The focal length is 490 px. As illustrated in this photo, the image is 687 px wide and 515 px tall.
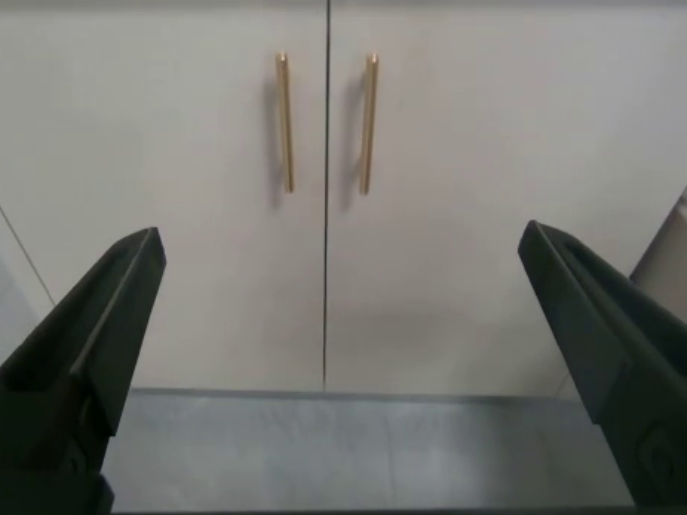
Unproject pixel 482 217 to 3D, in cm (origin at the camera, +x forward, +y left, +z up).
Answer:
(57.8, -16.0, 4.6)

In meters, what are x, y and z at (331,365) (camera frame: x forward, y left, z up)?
(0.781, 0.021, -0.175)

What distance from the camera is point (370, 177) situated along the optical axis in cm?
53.0

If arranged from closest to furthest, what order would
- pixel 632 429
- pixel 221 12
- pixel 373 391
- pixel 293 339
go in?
pixel 632 429, pixel 221 12, pixel 293 339, pixel 373 391

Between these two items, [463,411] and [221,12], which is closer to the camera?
[221,12]

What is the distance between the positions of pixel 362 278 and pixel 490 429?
1.499ft

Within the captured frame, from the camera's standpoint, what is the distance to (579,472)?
0.860 meters

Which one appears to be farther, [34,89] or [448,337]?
[448,337]

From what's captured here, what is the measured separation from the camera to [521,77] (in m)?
0.460

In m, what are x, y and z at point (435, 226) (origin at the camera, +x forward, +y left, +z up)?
(0.583, -0.107, 0.037)

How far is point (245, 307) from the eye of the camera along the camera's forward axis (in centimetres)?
67.2

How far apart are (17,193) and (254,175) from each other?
27.3cm

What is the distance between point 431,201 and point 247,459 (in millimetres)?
563

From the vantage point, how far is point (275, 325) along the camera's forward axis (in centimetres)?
70.1

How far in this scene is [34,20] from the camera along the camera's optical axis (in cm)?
39.8

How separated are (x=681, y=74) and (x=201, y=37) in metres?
0.439

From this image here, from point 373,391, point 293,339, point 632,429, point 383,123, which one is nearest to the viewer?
point 632,429

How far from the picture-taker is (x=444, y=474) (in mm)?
841

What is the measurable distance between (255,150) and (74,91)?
0.592 feet

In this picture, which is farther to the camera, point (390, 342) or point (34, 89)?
point (390, 342)

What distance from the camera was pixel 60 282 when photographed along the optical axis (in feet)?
2.025

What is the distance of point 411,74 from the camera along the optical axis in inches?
17.73

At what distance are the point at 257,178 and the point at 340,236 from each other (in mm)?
125
